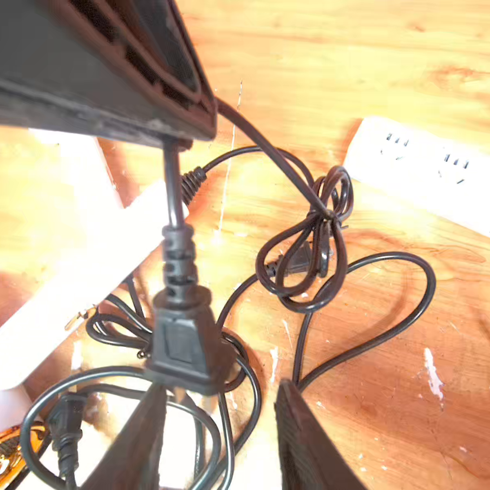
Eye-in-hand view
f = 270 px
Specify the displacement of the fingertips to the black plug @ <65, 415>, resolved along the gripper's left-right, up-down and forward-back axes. left by 4.0 in, down by 3.4 in and forward by 1.9 in
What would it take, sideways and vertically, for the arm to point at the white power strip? right by 7.3 in and up by 1.1 in
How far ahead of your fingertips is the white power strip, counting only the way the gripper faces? ~5.0 in
